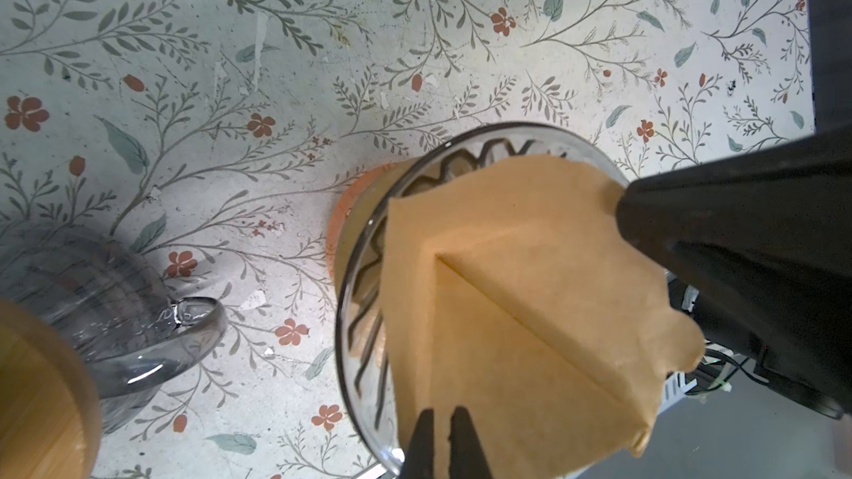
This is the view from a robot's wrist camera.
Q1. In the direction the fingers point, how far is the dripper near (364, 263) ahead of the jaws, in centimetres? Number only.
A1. 1.9

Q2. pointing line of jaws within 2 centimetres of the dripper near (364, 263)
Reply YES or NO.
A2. NO

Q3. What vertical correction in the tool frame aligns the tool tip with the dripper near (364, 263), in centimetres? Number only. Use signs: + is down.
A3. -3.6

